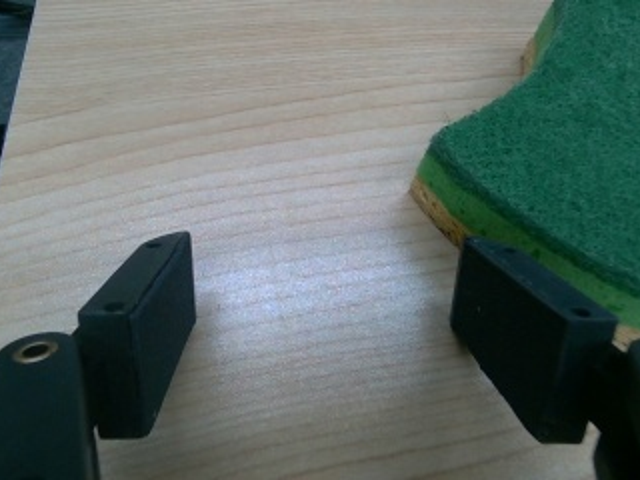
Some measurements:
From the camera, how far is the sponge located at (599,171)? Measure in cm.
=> 10.1 centimeters
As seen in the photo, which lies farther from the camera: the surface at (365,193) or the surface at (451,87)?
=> the surface at (451,87)
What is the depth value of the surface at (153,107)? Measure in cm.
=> 13.9 centimeters
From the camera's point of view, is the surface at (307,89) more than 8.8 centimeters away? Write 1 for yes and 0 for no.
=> 1
